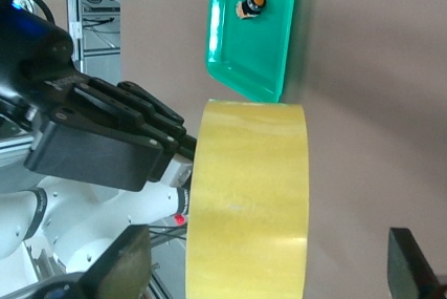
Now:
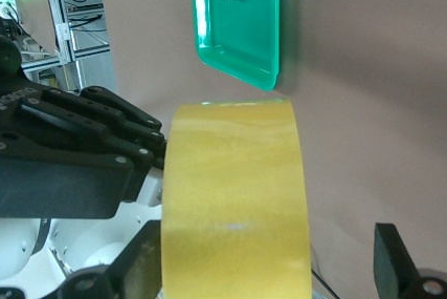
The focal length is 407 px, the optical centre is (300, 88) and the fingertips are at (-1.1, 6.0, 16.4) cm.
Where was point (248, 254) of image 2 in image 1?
[258, 221]
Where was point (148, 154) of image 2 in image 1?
[174, 142]
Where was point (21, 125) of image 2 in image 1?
[74, 104]
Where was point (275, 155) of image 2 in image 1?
[287, 147]
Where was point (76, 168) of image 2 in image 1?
[119, 143]
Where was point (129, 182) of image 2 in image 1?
[157, 162]
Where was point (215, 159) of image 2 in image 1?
[237, 145]
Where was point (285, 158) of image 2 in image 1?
[295, 150]
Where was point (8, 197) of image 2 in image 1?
[64, 160]
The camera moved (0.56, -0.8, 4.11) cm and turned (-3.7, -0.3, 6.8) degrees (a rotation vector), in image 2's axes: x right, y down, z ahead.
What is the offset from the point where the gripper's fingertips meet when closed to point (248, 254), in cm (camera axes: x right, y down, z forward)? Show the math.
In image 1: (258, 221)
Lens distortion: small
With the camera's turn undone = (258, 221) rotated by (3.7, 0.3, -6.8) degrees = (275, 196)
Disparity in y = 196 - 254 = -58 px
Pixels from centre = 196 - 88 = 108 px
Depth = (focal length * move down - pixels from centre * move ahead) / disparity = (407 * (-0.8) - 108 * 4.11) / (-58) = (-325.6 - 443.88) / (-58) = -769.48 / (-58) = 13.3 cm
Right of the camera = (x - centre x) * depth / focal length = (248 - 300) * 13.3 / 407 = -1.7 cm
Down from the camera = (y - centre y) * depth / focal length = (254 - 88) * 13.3 / 407 = 5.4 cm
From the fingertips = (right, down, depth) - fingertips = (-1.7, 5.4, 13.3) - (-1.1, 6.0, 16.4) = (-0.6, -0.6, -3.1) cm
Between the fingers? maybe
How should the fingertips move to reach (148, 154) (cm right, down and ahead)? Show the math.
In image 1: (174, 142)
Lens distortion: small
With the camera's turn undone = (174, 142) rotated by (3.7, 0.3, -6.8) degrees = (183, 130)
Disparity in x = 183 - 148 = 35 px
Pixels from centre = 183 - 300 = -117 px
Depth = (focal length * move right - pixels from centre * move ahead) / disparity = (407 * 0.56 - (-117) * 4.11) / 35 = (227.92 - (-480.87)) / 35 = 708.79 / 35 = 20.3 cm
Right of the camera = (x - centre x) * depth / focal length = (148 - 300) * 20.3 / 407 = -7.6 cm
Down from the camera = (y - centre y) * depth / focal length = (154 - 88) * 20.3 / 407 = 3.3 cm
From the fingertips = (right, down, depth) - fingertips = (-7.6, 3.3, 20.3) - (-1.1, 6.0, 16.4) = (-6.5, -2.7, 3.9) cm
Between the fingers? no
